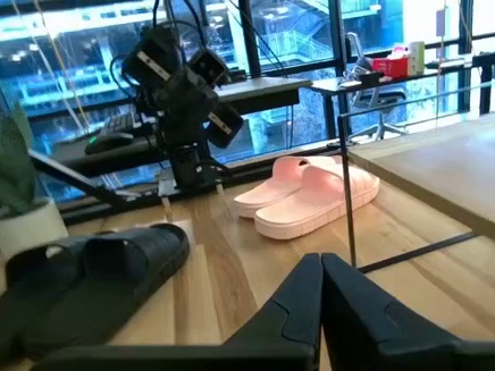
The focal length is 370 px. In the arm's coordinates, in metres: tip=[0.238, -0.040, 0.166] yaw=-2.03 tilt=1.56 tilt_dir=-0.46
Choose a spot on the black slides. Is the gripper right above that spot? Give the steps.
Black slides: at (65, 285)
Going straight down, the gripper lands: below the picture
Offset right in the picture ≈ -0.297 m
Offset up in the picture ≈ 0.268 m
Picture right, in the arm's axes = (cos(yaw), sin(yaw)) = (cos(-2.03), sin(-2.03)) = (-0.443, -0.896)
Picture up, in the arm's axes = (-sin(yaw), cos(yaw)) = (0.896, -0.443)
Move = offset right · picture right + offset up · picture up = -0.297 · (-0.443, -0.896) + 0.268 · (0.896, -0.443) = (0.372, 0.147) m
New position = tip + move = (0.238, -0.040) + (0.372, 0.147) = (0.610, 0.107) m
Distance to move = √(0.372² + 0.147²) = 0.400 m
Lined up (within 0.02 m)? 0.400 ≥ 0.02, so no
